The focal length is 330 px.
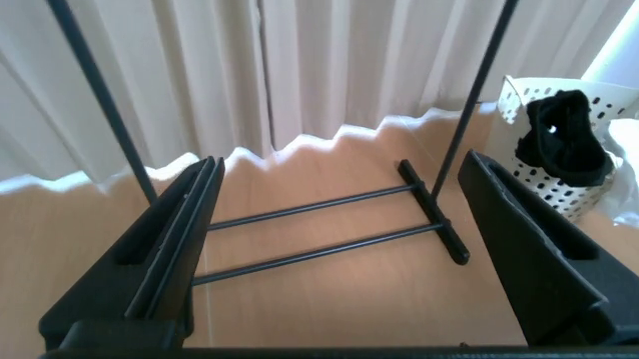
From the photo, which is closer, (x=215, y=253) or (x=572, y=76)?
(x=215, y=253)

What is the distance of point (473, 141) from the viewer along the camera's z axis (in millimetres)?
1318

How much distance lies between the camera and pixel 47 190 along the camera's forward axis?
3.569 feet

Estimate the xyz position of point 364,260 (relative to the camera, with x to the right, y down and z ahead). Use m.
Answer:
(0.126, 0.230, 0.928)

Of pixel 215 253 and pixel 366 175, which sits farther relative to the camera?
pixel 366 175

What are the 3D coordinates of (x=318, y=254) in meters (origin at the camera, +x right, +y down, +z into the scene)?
(-0.001, 0.211, 0.923)

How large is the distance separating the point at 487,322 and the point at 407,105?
832 mm

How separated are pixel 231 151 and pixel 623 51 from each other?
1604 mm

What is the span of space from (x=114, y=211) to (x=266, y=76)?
64.3 cm

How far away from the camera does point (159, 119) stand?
101.5 centimetres

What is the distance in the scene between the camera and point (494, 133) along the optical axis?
98.0cm

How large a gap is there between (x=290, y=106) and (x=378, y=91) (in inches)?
12.46

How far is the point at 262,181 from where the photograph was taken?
1.135m

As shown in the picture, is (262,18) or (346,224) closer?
(262,18)

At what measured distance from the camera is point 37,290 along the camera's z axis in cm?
83.6

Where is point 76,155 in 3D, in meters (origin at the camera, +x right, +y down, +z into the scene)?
(-0.753, -0.075, 0.997)

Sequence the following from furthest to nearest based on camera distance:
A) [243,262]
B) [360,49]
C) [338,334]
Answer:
[360,49]
[243,262]
[338,334]

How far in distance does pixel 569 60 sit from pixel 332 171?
113.9cm

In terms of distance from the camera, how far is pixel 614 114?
39.15 inches

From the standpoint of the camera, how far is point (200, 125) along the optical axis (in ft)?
3.332

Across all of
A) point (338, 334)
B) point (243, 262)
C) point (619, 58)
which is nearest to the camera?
point (338, 334)

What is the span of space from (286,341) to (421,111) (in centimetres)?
99.1

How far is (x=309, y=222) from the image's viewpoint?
3.336 feet
